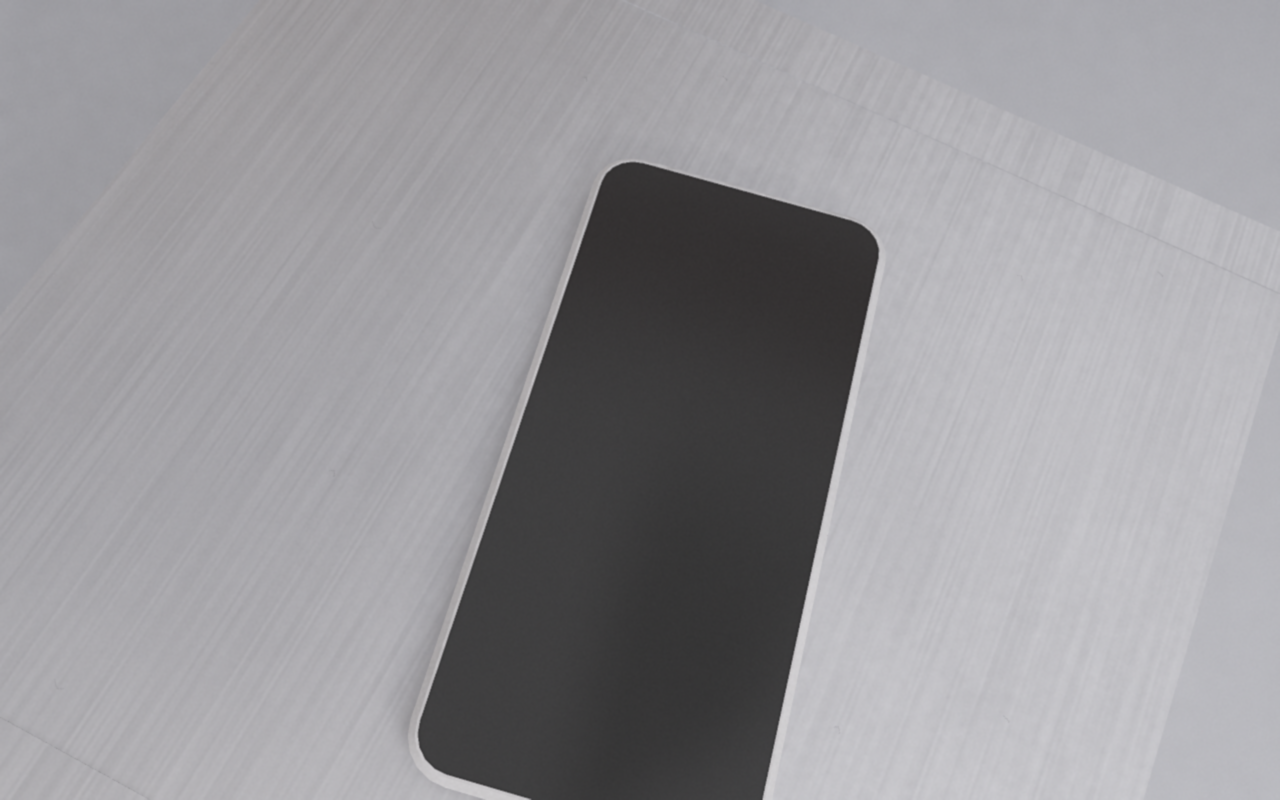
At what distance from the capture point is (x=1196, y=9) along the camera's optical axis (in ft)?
2.461

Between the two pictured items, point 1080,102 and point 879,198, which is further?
point 1080,102

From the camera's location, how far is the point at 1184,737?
56.8 cm

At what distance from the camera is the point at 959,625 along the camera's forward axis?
0.816ft

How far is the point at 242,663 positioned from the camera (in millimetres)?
234

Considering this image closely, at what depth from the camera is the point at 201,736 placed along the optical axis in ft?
0.747

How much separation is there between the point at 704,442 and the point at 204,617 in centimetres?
11.1

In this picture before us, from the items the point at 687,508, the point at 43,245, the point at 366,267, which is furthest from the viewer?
the point at 43,245

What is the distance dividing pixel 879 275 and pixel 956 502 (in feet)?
0.185

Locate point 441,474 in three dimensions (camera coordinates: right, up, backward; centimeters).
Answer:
(-4.4, -1.6, -25.2)

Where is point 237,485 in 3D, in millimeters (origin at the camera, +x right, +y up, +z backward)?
(-87, -19, -248)

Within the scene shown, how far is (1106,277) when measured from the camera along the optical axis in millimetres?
285

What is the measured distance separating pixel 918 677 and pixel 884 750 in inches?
0.68

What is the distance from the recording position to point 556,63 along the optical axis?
29.7 cm

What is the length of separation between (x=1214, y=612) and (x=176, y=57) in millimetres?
657

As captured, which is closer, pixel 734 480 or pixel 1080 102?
pixel 734 480

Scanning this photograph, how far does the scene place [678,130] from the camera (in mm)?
292
